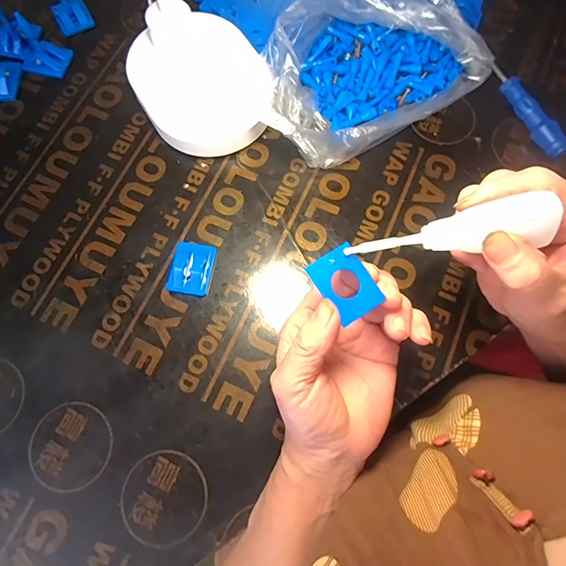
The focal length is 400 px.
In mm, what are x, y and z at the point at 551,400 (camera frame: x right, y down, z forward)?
(172, 74, 260)

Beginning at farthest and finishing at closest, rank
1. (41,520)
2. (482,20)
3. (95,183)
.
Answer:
1. (482,20)
2. (95,183)
3. (41,520)

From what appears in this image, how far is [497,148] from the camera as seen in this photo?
0.373 m

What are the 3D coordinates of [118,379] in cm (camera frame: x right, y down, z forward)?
(-13.1, 7.7, 31.8)

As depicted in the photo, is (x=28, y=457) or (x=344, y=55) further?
(x=344, y=55)

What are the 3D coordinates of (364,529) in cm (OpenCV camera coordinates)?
(4.6, 14.0, 23.2)

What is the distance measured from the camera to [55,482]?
297 millimetres

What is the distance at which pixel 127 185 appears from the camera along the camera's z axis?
0.367m

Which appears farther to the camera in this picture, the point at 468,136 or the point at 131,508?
the point at 468,136

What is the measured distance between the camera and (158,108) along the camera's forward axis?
363 millimetres

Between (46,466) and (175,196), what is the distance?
239 millimetres

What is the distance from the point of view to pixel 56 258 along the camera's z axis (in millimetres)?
349

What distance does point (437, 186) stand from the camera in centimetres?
36.3

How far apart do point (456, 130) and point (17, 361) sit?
1.440 ft

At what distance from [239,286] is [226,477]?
0.479 ft

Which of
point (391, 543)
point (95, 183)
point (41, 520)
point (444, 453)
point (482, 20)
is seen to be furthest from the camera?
point (482, 20)

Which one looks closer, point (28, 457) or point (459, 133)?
point (28, 457)

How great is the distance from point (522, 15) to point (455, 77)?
5.07 inches

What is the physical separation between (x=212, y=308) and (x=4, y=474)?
196mm

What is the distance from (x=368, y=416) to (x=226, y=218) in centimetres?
20.4

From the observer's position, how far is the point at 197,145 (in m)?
0.357

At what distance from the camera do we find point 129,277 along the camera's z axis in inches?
13.48

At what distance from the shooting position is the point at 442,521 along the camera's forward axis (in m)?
0.217
